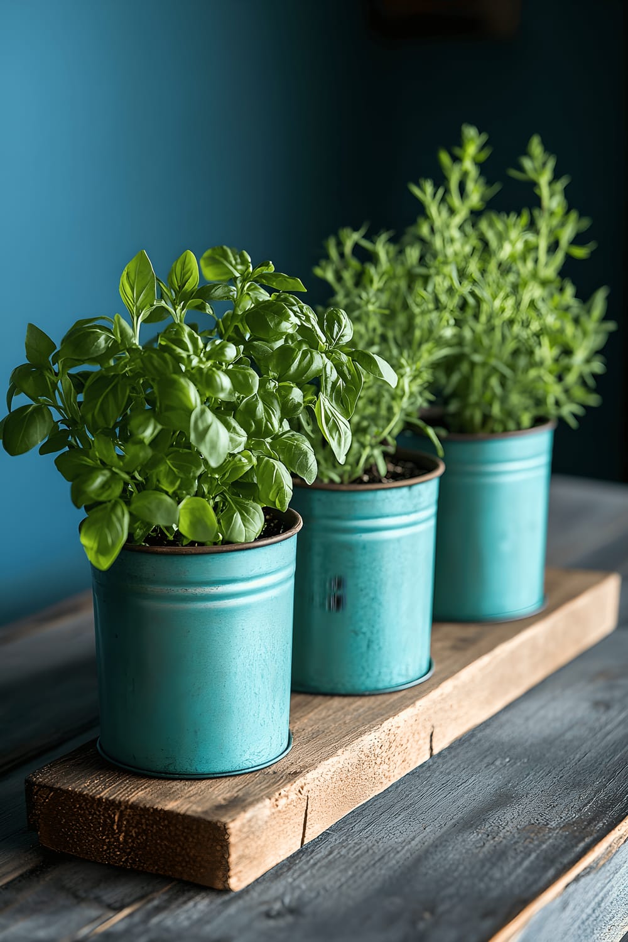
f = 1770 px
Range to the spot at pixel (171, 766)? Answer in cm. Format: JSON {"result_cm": 109.6}
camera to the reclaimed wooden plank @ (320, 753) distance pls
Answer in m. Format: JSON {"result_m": 1.138}
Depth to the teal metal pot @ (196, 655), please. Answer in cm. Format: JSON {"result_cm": 107.6}
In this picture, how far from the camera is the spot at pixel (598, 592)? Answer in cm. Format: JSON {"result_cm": 150.2}
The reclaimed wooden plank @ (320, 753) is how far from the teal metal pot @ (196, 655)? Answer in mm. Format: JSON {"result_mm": 120}
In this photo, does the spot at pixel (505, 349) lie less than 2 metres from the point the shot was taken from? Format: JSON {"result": true}
